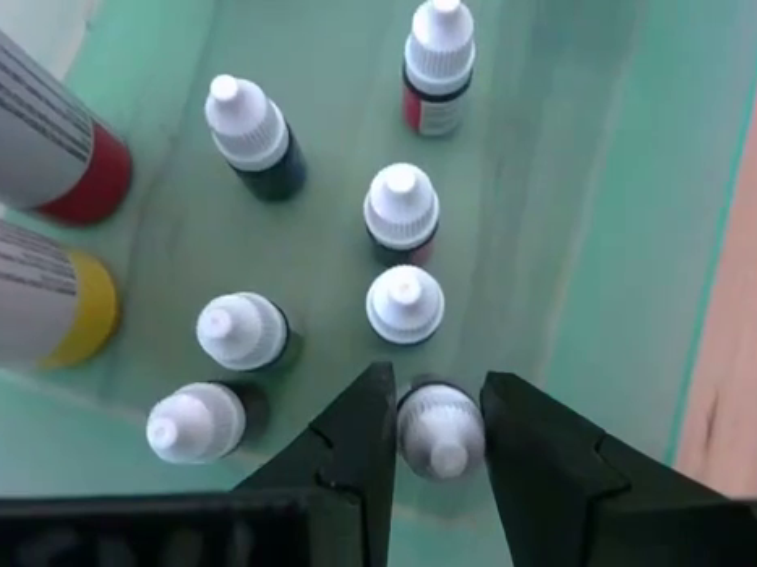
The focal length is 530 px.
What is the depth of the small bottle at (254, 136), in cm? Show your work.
Real span ~ 1.6 cm
Edge pixels: (222, 153), (284, 122)
Span in the image = sqrt((284 - 222)**2 + (153 - 122)**2) = 69 px
Distance from the camera = focal length * real span / span in the image = 530 * 1.6 / 69 = 12.3 cm
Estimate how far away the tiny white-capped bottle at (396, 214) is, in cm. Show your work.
Real span ~ 1.7 cm
Edge pixels: (363, 214), (438, 214)
Span in the image = 438 - 363 = 75 px
Distance from the camera = focal length * real span / span in the image = 530 * 1.7 / 75 = 12.0 cm
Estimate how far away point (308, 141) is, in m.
0.160
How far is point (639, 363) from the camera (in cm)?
14.9
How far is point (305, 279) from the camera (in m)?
0.153
